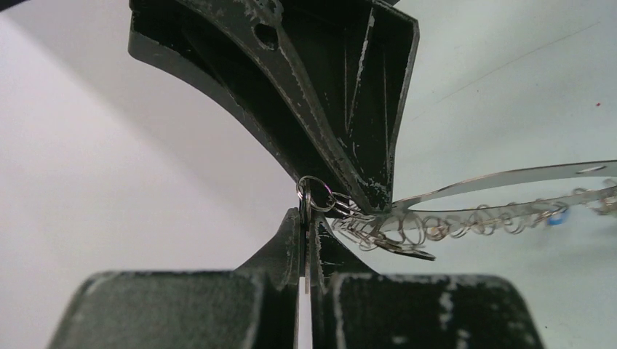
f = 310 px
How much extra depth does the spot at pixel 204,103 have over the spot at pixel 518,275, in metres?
0.413 m
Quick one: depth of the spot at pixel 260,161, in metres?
0.766 m
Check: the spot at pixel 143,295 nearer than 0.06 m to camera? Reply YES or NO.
YES
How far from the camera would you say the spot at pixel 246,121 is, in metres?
0.140 m
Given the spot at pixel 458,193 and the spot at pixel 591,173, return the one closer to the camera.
The spot at pixel 591,173
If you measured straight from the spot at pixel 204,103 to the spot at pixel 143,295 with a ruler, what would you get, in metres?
0.759 m
